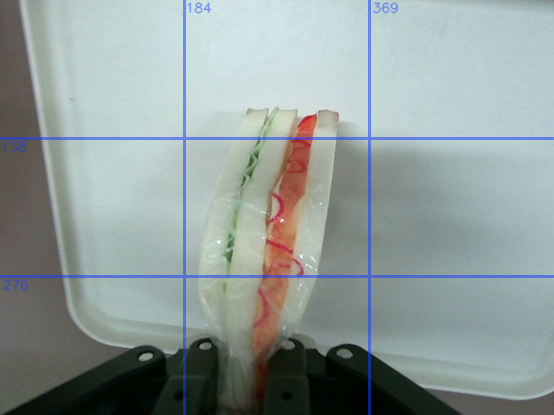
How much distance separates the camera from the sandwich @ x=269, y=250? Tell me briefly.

Depth: 12.7 cm.

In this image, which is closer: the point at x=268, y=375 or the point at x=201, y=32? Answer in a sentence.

The point at x=268, y=375 is closer to the camera.

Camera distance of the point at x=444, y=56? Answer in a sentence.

That's 18.6 cm.

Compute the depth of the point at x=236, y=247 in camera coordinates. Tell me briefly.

Looks like 12.7 cm.

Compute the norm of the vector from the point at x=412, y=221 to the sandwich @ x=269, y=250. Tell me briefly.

13.1 cm or so.

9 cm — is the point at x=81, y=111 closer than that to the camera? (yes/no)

No.

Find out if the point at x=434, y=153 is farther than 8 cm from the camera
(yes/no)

Yes.

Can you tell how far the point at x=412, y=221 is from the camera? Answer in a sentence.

The point at x=412, y=221 sits about 22.0 cm away.

